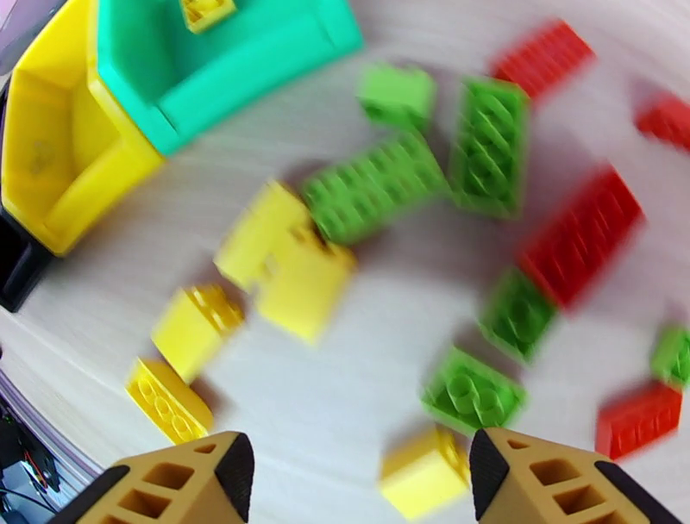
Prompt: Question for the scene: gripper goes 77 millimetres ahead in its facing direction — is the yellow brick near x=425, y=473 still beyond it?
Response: no

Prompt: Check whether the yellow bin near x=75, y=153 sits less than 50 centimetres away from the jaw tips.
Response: yes

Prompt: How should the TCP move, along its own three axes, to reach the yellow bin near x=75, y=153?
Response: left by 233 millimetres, up by 73 millimetres and forward by 177 millimetres

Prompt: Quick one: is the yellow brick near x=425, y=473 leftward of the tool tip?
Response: no

